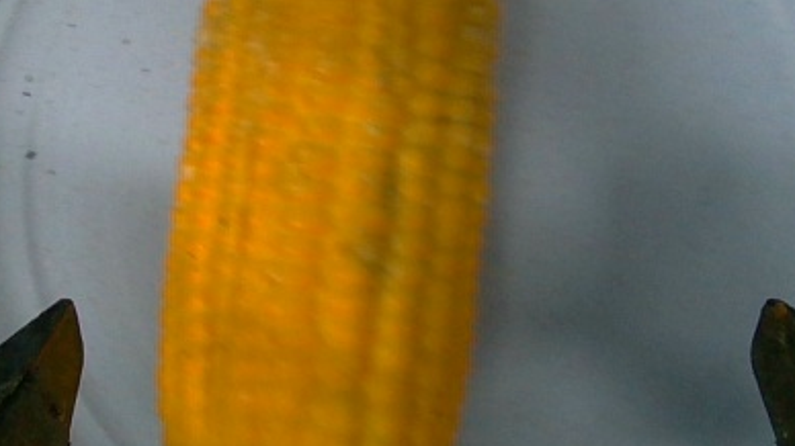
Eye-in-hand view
In image terms, the vertical direction the plate at (x=746, y=113) must move to reach the corn is down.
If the plate at (x=746, y=113) were picked up and set down at the corn, it would have traveled across the image to the left.
